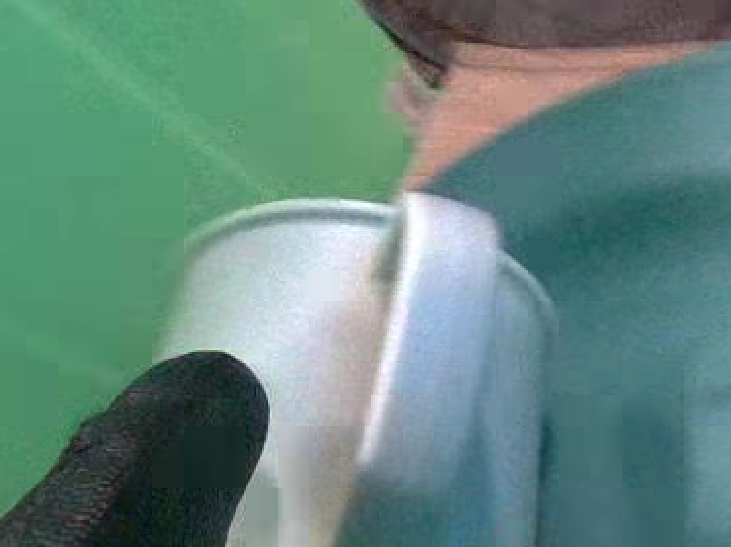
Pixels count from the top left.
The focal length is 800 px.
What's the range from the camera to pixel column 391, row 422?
Its depth is about 96mm.
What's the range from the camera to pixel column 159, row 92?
Its depth is about 274mm.
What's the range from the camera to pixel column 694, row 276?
Its depth is about 159mm.
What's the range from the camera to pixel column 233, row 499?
Its depth is about 93mm.
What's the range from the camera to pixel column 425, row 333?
Its depth is about 98mm.
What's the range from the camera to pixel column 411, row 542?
Its depth is about 99mm.
